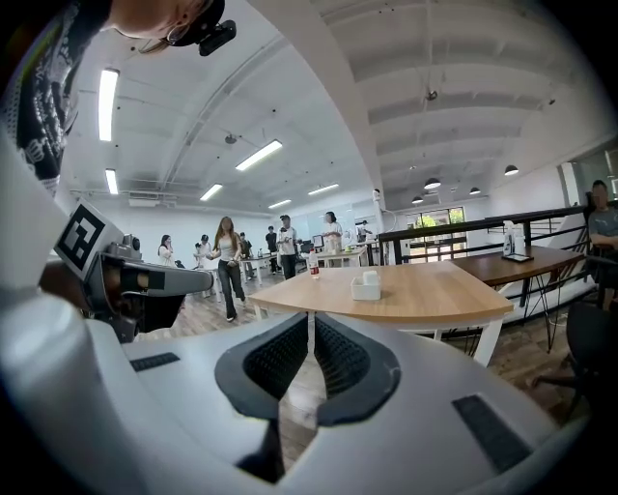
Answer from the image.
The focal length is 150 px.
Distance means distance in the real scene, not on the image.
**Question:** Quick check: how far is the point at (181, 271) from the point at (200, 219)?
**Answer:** around 6.02 m

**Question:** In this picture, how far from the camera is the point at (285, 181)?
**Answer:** around 5.33 m

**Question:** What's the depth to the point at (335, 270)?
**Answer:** around 1.23 m

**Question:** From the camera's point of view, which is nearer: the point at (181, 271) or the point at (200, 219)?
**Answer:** the point at (181, 271)

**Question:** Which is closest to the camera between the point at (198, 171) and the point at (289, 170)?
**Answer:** the point at (198, 171)

